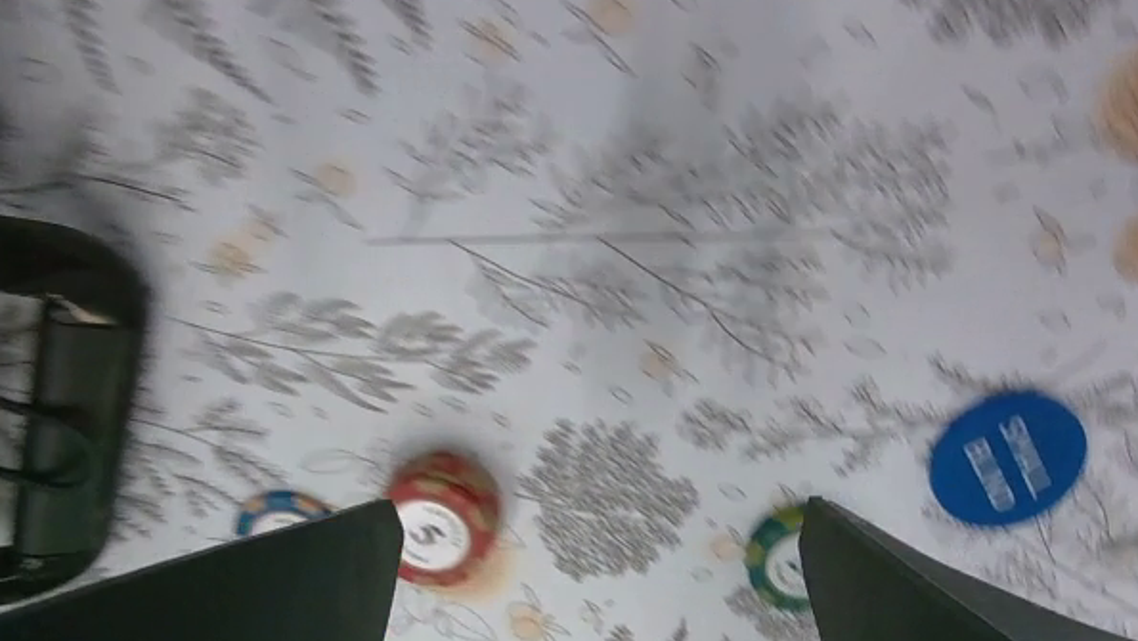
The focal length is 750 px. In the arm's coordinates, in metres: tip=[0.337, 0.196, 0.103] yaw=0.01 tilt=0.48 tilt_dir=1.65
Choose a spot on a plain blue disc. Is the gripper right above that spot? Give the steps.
Plain blue disc: pixel (1008, 458)
Going straight down, the gripper lands at: (610, 371)
Error right in the image ~ 0.128 m
Error up in the image ~ -0.027 m
Image right, in the arm's axes = (cos(yaw), sin(yaw)) = (cos(0.01), sin(0.01)) = (1.000, 0.010)
Image up, in the arm's axes = (-sin(yaw), cos(yaw)) = (-0.010, 1.000)
Move = error right * image right + error up * image up = 0.128 * (1.000, 0.010) + (-0.027) * (-0.010, 1.000) = (0.128, -0.026) m
Target = tip + move = (0.337, 0.196) + (0.128, -0.026) = (0.465, 0.170) m
Length of the move = sqrt(0.128**2 + (-0.026)**2) = 0.131 m
Lined up (within 0.02 m)? 0.131 >= 0.02, so no
